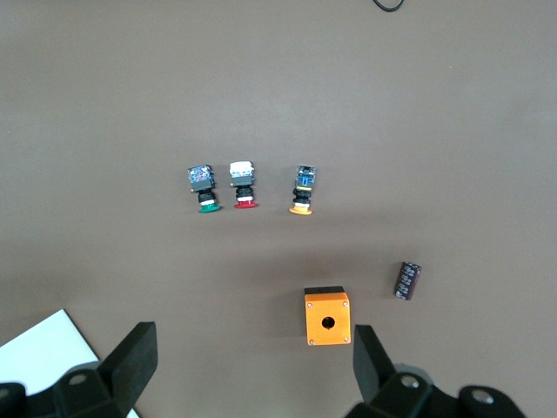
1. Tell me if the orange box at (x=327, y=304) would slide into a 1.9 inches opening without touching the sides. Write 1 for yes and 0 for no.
0
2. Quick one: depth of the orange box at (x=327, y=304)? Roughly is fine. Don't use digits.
Twenty-two inches
